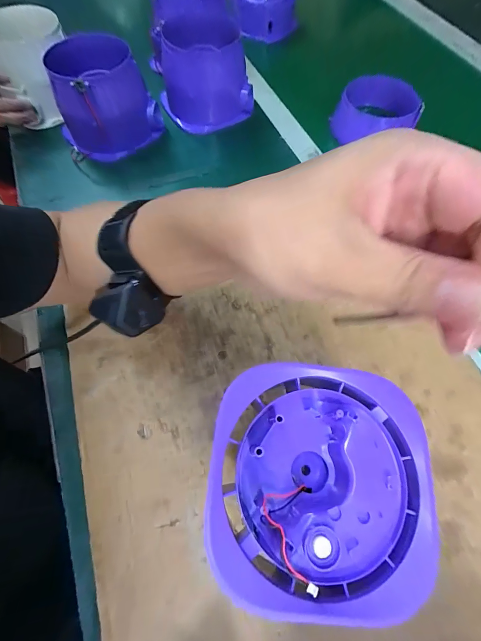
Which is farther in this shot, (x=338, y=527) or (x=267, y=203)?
(x=338, y=527)

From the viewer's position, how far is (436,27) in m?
0.676

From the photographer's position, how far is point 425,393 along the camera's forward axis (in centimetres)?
29.9

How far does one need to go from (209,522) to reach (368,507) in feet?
0.322

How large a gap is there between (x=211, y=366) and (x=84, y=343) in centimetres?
13.8

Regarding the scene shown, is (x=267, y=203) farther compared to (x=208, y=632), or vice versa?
(x=208, y=632)

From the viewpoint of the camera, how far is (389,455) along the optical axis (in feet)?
0.653

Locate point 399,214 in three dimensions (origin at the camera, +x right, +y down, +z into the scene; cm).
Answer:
(6.0, -4.0, 11.4)

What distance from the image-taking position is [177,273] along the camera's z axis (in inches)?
7.86

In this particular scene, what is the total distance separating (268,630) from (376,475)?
0.149m

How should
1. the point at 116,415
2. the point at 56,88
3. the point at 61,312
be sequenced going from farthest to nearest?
the point at 56,88
the point at 61,312
the point at 116,415

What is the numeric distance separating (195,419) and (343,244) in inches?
9.08

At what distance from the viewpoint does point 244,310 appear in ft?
1.113

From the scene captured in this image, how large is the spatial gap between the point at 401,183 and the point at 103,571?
1.068 ft

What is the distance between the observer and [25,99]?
17.82 inches

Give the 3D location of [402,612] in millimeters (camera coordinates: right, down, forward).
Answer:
(89, 160, 166)

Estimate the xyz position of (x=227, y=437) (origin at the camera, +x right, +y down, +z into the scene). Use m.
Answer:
(-0.008, 0.075, 0.194)

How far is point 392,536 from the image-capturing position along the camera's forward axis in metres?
0.181

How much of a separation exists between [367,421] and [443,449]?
0.133 m

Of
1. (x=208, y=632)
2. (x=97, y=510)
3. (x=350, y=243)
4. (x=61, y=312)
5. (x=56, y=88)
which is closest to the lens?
(x=350, y=243)

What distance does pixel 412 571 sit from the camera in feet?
0.571

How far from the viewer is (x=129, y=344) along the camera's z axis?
12.69 inches

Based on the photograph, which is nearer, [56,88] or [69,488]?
[69,488]
